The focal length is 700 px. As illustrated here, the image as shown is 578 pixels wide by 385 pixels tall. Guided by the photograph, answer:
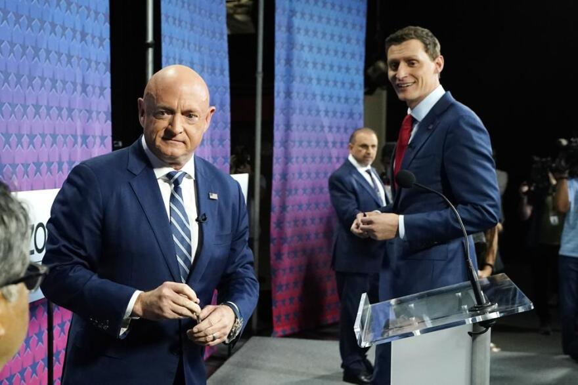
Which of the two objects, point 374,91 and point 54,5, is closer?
point 54,5

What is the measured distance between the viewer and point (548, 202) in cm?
558

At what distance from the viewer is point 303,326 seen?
5902 millimetres

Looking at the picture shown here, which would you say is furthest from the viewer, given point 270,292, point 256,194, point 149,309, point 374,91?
point 374,91

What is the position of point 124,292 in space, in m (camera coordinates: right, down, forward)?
(-0.40, 0.24, 1.71)

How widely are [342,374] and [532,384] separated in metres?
1.21

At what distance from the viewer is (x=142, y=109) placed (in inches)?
75.6

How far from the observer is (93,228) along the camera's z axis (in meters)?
1.78

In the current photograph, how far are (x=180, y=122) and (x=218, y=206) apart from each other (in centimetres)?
27

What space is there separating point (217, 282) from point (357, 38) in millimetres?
4540

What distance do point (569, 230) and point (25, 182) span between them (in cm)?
372

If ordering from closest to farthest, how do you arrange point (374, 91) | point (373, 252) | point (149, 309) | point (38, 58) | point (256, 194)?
point (149, 309)
point (38, 58)
point (373, 252)
point (256, 194)
point (374, 91)

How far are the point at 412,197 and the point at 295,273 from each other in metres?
3.42

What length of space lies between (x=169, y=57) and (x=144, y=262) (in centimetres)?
236

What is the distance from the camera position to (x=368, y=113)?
359 inches

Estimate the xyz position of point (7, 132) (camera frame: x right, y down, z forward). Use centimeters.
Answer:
(-98, -21, 246)

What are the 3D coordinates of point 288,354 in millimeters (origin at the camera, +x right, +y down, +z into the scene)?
(-7, 1187, 5145)

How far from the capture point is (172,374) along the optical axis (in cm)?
184

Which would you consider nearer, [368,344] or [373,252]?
[368,344]

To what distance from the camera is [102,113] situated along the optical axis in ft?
10.1

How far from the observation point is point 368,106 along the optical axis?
9148 mm

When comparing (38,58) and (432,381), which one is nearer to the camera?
(432,381)

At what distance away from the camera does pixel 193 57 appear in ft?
13.8
